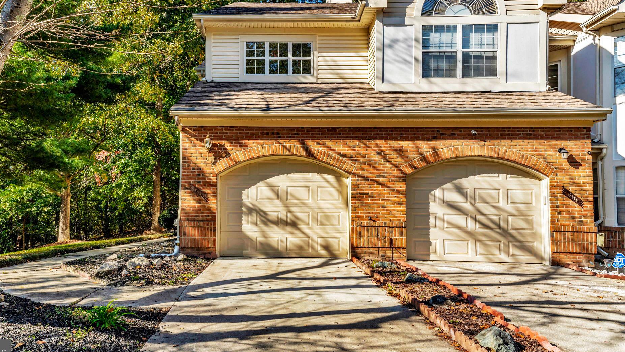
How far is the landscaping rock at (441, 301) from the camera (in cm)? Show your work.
Opposite edges: (428, 302), (454, 302)
Actual span ≈ 38.1 cm
Span in pixels = 454 - 428 = 26 px
Focal length ≈ 400 px
Distance from the camera = focal length × actual span / span in pixels = 400 × 38.1 / 26 = 586.2 cm
